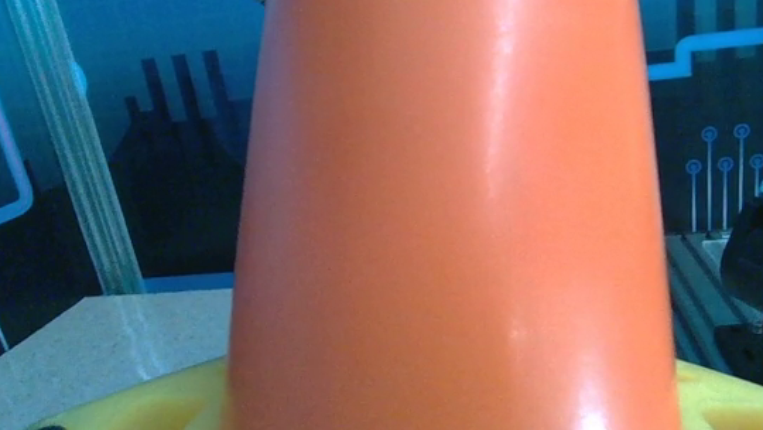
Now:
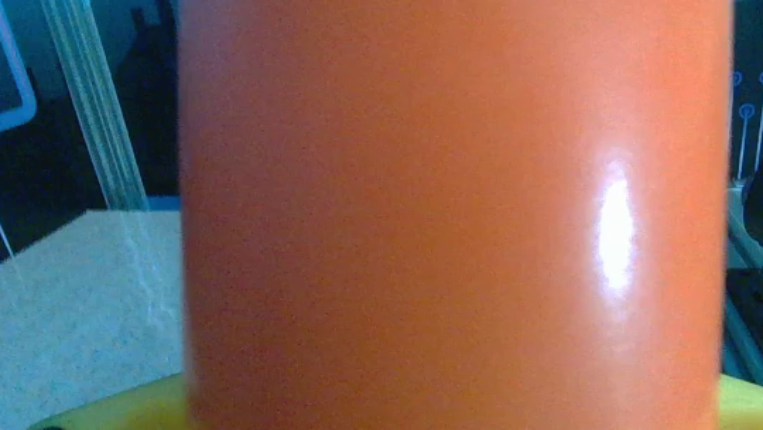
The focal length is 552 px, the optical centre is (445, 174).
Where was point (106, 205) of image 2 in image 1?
[102, 291]
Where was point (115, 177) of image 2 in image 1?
[111, 262]
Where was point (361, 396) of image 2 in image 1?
out of view
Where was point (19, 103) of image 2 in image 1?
[16, 196]
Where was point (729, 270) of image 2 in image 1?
[720, 328]
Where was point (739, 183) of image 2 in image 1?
[725, 233]
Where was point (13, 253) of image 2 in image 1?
[9, 349]
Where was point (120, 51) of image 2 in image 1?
[115, 138]
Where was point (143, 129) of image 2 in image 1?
[138, 212]
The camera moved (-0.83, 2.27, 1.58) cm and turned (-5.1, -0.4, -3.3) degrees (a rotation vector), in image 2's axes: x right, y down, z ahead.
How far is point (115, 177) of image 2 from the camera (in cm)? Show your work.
Same point in image 1: (111, 262)
Lens distortion: small
With the camera's turn undone = (111, 262) rotated by (5.1, 0.4, 3.3) degrees = (116, 193)
Parallax in y = 193 - 177 = 16 px
Pixels from centre = 193 - 174 = 19 px
Depth = (focal length × move down - pixels from centre × move ahead) / parallax = (552 × 2.27 - 19 × 1.58) / 16 = (1253.04 - 30.02) / 16 = 1223.02 / 16 = 76.4 cm
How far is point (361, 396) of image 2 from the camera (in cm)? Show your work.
Same point in image 1: out of view, so can't triangulate
Depth by eye ≈ 4.6 cm
